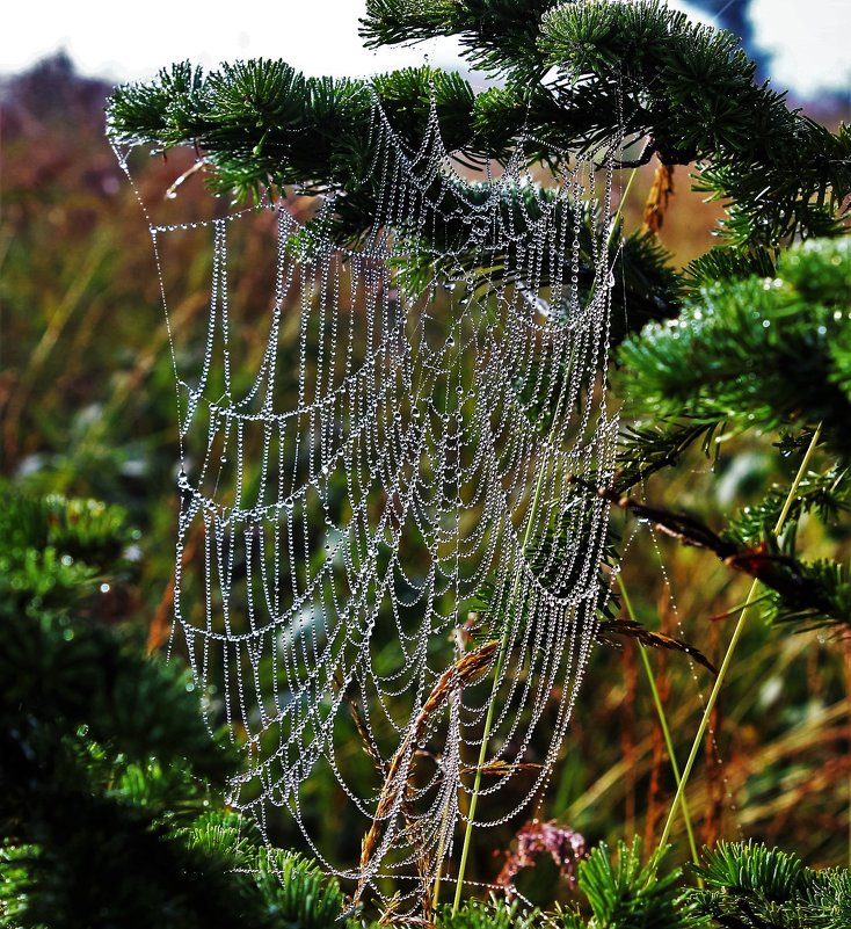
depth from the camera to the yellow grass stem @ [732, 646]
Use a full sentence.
Along the camera's viewing axis, the yellow grass stem @ [732, 646] is 59.7 centimetres out.
